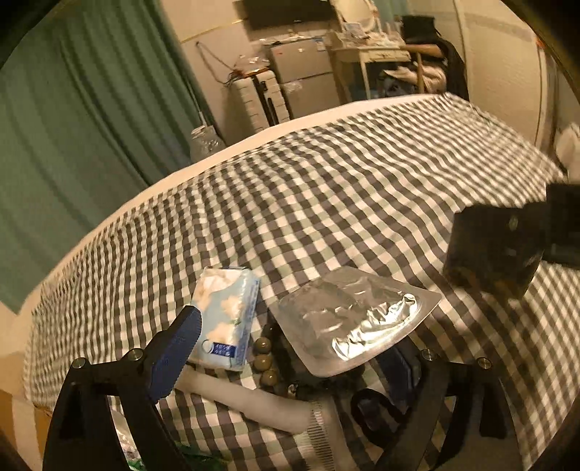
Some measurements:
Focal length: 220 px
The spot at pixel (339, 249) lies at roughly 163 millimetres from the camera.
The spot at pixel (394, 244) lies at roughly 152 millimetres from the camera.
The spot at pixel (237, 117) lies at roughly 1499 millimetres from the camera.
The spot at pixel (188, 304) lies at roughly 171 millimetres from the camera.
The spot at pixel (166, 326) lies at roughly 165 millimetres from the camera.
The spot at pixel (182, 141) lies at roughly 1584 millimetres from the camera.
